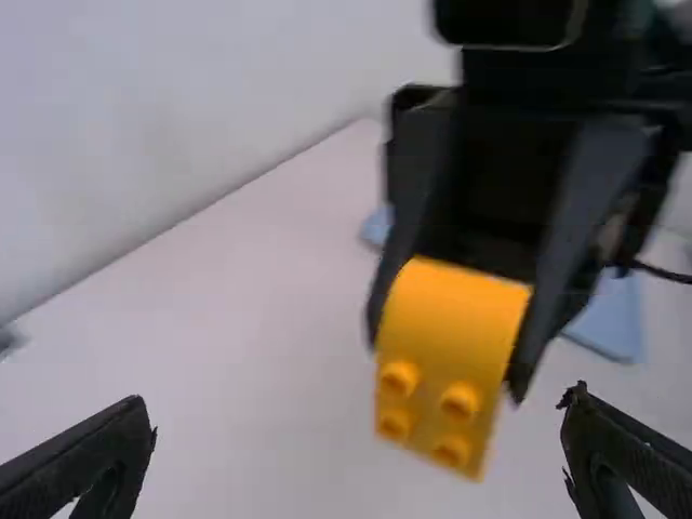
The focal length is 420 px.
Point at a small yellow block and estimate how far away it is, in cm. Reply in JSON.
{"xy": [446, 330], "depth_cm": 9.7}
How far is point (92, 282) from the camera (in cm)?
42.3
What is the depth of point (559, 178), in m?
0.13
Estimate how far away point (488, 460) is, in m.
0.36
